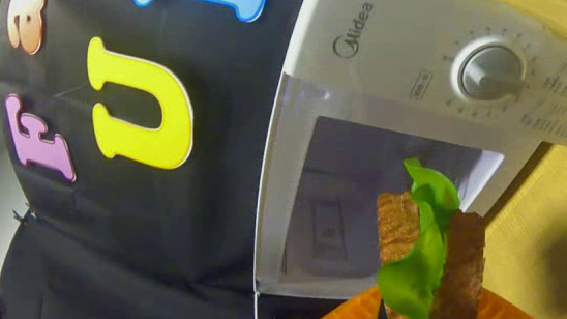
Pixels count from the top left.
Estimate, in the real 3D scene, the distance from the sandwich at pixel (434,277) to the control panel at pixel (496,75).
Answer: 143 millimeters
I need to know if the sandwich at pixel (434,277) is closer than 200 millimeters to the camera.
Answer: yes
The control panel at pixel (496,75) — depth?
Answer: 159 millimeters
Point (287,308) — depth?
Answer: 386 millimeters
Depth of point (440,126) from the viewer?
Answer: 226 millimeters
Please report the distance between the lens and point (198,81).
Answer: 653 millimeters
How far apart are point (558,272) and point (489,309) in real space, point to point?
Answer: 214 millimeters
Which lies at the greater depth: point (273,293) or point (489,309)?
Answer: point (273,293)
